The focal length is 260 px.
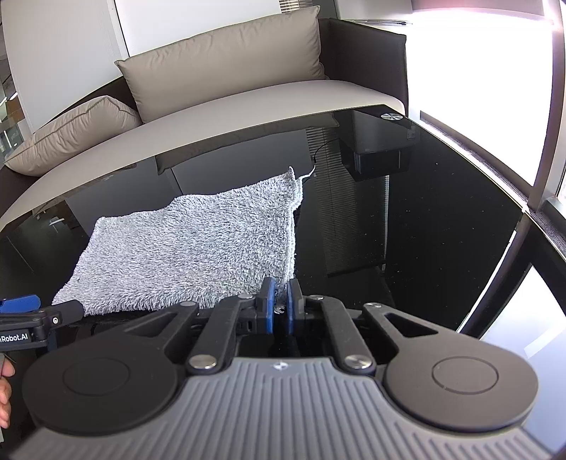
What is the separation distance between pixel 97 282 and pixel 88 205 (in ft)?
0.88

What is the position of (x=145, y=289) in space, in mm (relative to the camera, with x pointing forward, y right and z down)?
(186, -108, 52)

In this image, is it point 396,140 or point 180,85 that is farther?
point 180,85

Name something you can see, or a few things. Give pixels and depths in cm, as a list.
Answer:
- glossy black bench (425, 219): 19.7 cm
- grey towel (198, 248): 21.7 cm

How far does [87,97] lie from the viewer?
1.06 meters

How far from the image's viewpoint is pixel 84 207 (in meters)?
0.38

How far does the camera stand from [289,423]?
0.128 ft

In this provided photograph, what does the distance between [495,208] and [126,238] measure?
37.8 cm

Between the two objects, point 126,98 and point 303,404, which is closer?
point 303,404

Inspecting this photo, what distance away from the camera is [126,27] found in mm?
980

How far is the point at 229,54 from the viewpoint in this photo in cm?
92.1

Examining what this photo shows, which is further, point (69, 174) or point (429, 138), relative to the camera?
point (69, 174)

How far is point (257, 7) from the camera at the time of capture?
1023 mm

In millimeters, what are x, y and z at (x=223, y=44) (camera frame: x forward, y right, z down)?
(898, -241, -759)

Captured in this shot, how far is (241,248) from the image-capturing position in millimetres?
205

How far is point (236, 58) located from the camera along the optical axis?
934 mm

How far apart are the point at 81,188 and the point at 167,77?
2.408 ft

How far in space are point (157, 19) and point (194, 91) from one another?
62.2 cm
